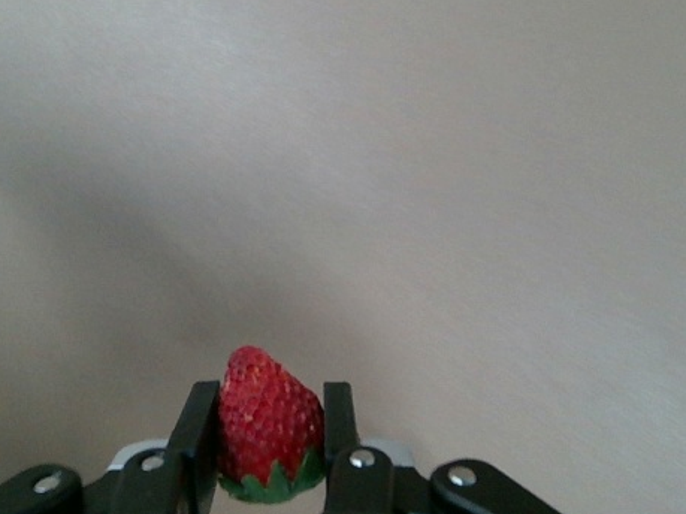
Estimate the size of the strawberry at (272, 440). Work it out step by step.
Actual size ≈ 3.4 cm
Edges: (272, 357), (272, 502)
Size in pixels = 502 - 357 = 145 px
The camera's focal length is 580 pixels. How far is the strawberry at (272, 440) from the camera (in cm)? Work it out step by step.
Distance from the camera = focal length × actual size / size in pixels = 580 × 3.4 / 145 = 13.6 cm
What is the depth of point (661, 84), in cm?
22.2
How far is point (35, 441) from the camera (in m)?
0.239
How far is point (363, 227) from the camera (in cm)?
23.2
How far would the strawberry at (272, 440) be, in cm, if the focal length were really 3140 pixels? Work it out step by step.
Distance from the camera = focal length × actual size / size in pixels = 3140 × 3.4 / 145 = 73.6 cm
